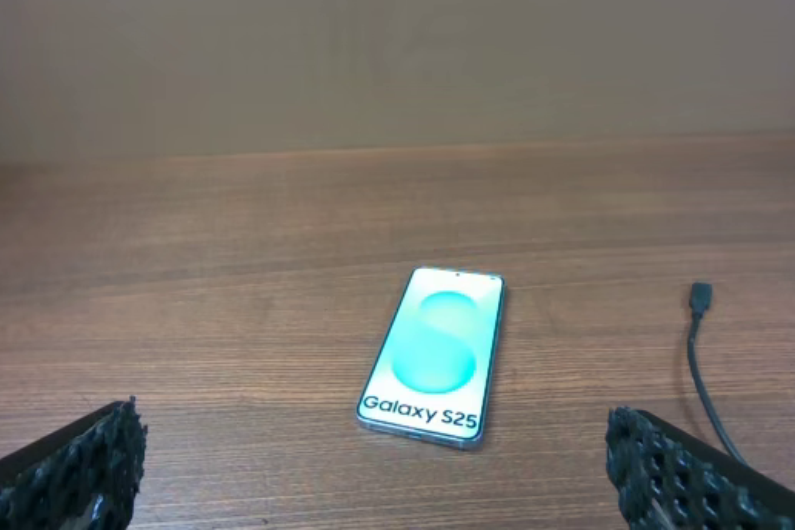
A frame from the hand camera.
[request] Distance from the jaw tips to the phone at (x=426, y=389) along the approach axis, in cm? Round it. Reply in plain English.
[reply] The approach depth from the fingertips to the phone at (x=426, y=389) is about 15 cm.
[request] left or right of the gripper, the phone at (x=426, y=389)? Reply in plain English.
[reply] The lateral correction needed for the phone at (x=426, y=389) is to the right.
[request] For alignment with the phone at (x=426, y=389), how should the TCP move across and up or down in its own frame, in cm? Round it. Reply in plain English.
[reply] In the gripper's frame, pointing the fingers straight at the phone at (x=426, y=389) calls for a shift of 2 cm right and 12 cm down.
